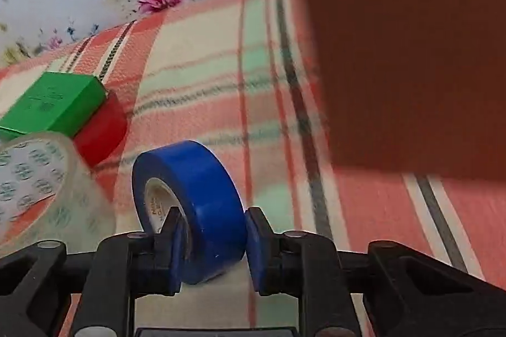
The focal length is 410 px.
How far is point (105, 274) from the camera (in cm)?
7.6
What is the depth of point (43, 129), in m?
0.227
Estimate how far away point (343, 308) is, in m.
0.065
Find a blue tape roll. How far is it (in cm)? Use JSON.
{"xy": [194, 198], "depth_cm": 11.8}
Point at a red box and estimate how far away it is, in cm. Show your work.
Position in the image: (105, 133)
Edge pixels: (89, 119), (120, 144)
Size in the image = sqrt((120 - 89)^2 + (144 - 119)^2) = 40 px
True size: about 2.6 cm
Distance = focal length * true size / size in the image = 410 * 2.6 / 40 = 26.6 cm
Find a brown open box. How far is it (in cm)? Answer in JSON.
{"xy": [479, 38], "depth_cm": 10.3}
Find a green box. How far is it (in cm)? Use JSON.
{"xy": [51, 106], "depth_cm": 24.3}
